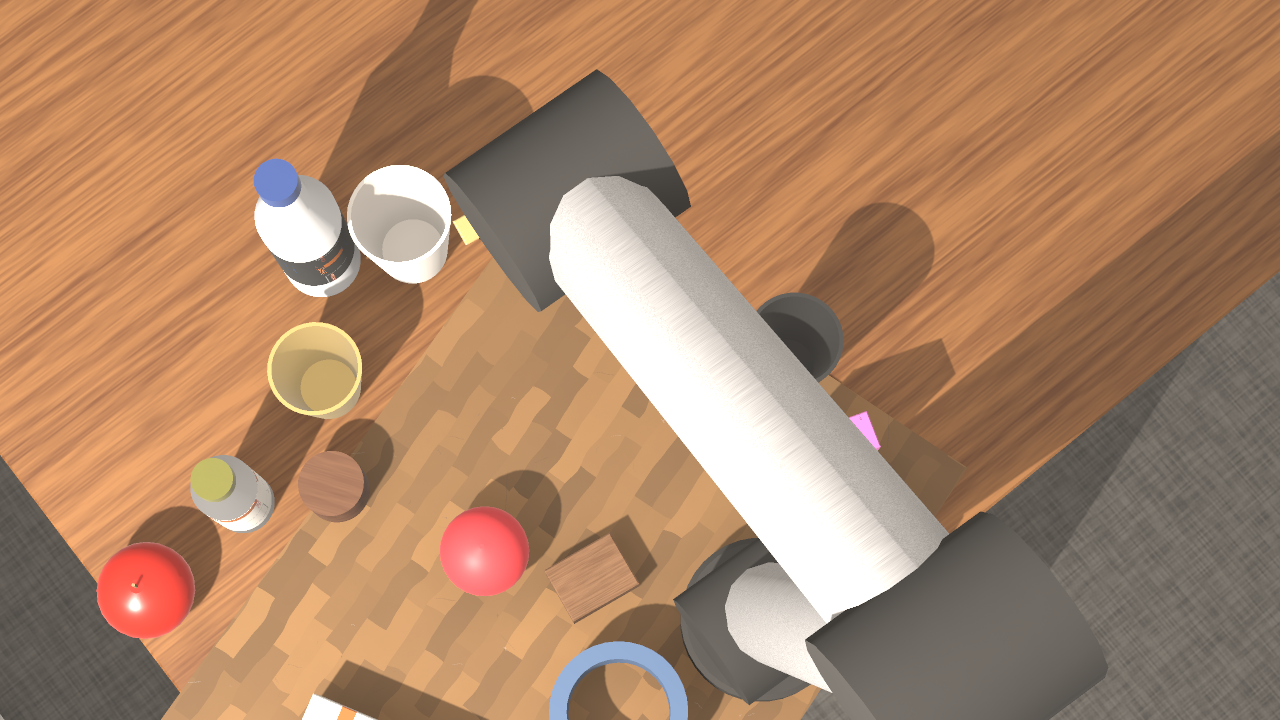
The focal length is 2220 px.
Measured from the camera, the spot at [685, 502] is 1.70 m away.
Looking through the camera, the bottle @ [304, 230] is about 1.58 m away.
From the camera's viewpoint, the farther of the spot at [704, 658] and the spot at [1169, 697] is the spot at [1169, 697].
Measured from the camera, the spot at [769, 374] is 1.07 m away.
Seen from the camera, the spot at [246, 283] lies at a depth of 1.74 m.
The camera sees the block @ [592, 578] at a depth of 1.67 m.
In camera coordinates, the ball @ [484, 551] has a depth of 1.63 m.
